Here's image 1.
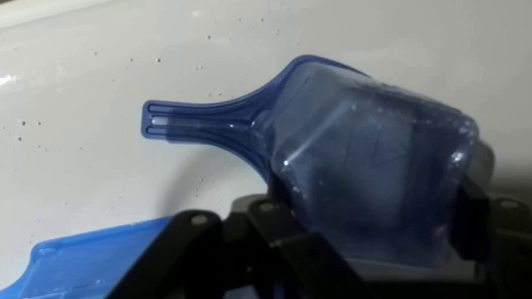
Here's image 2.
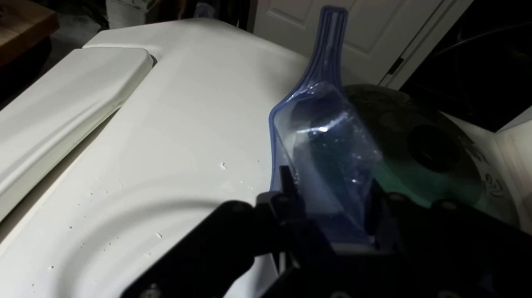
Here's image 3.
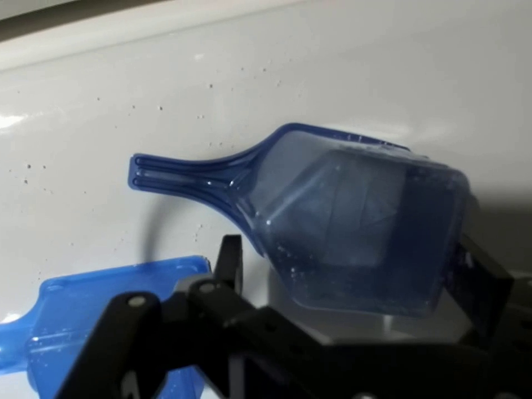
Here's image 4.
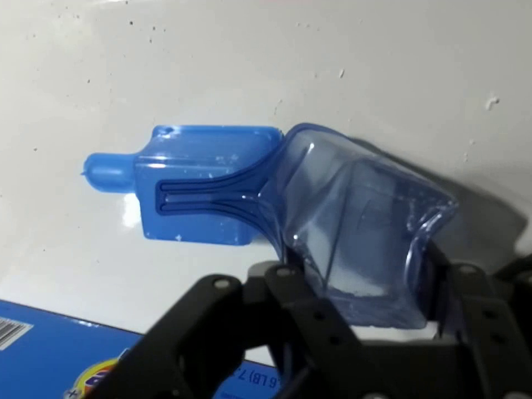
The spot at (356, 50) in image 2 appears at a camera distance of 166 cm.
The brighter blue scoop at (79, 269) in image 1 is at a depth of 18 cm.
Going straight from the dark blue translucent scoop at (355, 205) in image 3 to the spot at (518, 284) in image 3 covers 5 cm.
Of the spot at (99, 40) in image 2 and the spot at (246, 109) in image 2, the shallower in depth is the spot at (246, 109) in image 2.
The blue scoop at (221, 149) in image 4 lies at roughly 21 cm from the camera.
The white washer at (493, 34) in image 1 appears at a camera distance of 20 cm.
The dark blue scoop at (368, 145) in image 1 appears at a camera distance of 15 cm.
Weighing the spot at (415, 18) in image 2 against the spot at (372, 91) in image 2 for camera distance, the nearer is the spot at (372, 91) in image 2.
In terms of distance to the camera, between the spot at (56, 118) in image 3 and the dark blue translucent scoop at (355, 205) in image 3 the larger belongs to the spot at (56, 118) in image 3.
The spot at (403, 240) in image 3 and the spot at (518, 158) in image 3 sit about 12 cm from each other.
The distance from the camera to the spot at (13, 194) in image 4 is 28 cm.
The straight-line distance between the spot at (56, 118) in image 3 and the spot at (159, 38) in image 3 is 6 cm.
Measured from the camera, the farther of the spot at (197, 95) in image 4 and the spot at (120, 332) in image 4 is the spot at (120, 332) in image 4.
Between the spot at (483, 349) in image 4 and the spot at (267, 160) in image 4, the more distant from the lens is the spot at (267, 160) in image 4.
